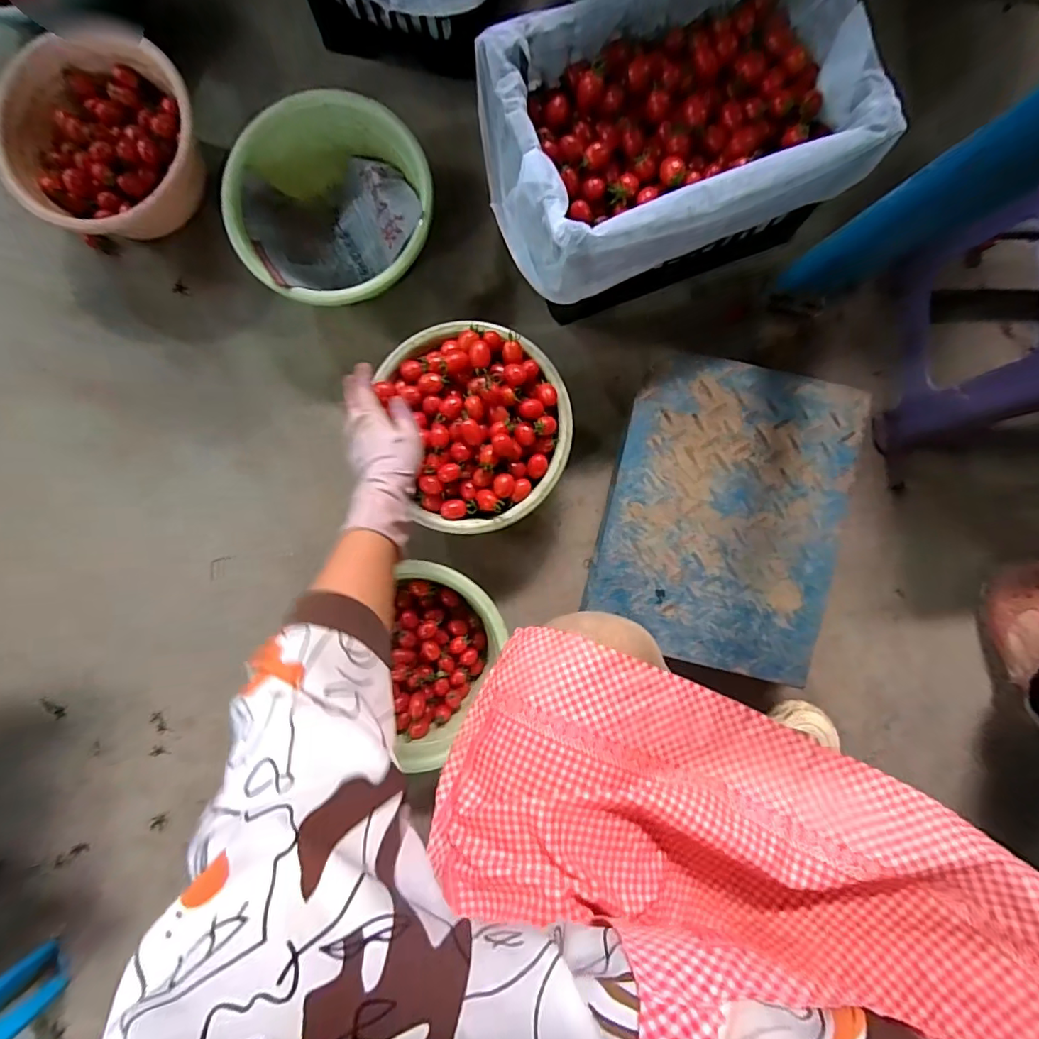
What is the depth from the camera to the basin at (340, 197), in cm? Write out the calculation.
Edge pixels: (326, 88), (326, 306)
Physical size across the line of sight: about 29.2 cm
Apparent size = 306 - 88 = 218 px
Focal length: about 500 px
Depth = focal length * physical size / apparent size = 500 * 29.2 / 218 = 67.0 cm
